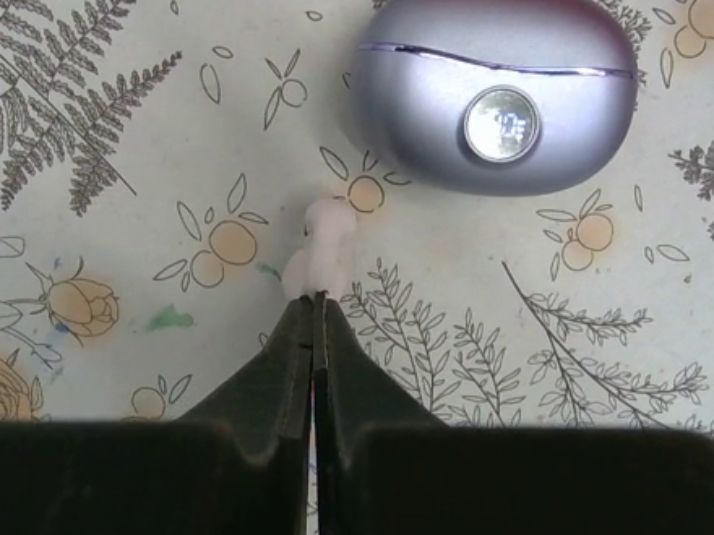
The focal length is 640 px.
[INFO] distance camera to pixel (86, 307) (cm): 16.7
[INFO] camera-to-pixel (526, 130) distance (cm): 13.6
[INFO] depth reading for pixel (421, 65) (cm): 13.3
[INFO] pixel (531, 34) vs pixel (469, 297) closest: pixel (531, 34)
